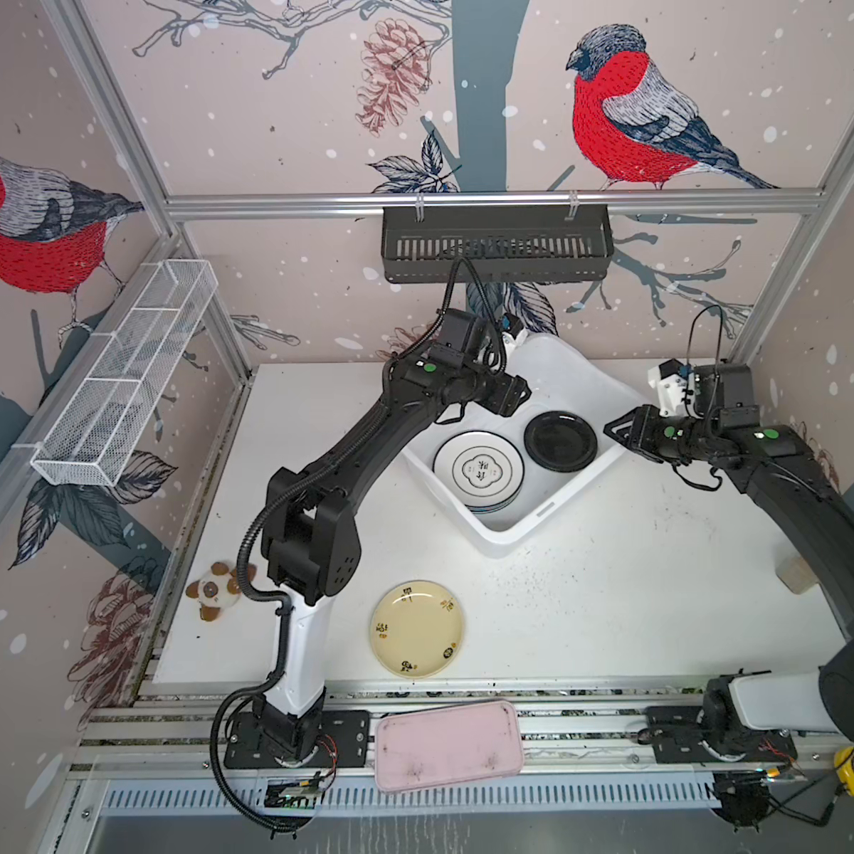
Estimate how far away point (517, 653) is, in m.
0.825
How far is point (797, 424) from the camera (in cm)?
104.1
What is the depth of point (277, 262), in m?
1.071
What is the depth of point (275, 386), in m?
1.234
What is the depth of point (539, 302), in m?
1.162
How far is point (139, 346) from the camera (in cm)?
84.0
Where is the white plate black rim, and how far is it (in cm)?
(482, 468), 102.7 cm
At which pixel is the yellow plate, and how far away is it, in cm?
(416, 630), 85.2 cm
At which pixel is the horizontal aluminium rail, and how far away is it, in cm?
(503, 201), 95.7 cm
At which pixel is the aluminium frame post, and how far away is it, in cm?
(178, 243), 98.1 cm
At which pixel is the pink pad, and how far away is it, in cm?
(428, 745), 71.6 cm
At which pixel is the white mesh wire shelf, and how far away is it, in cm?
(117, 398), 76.8 cm
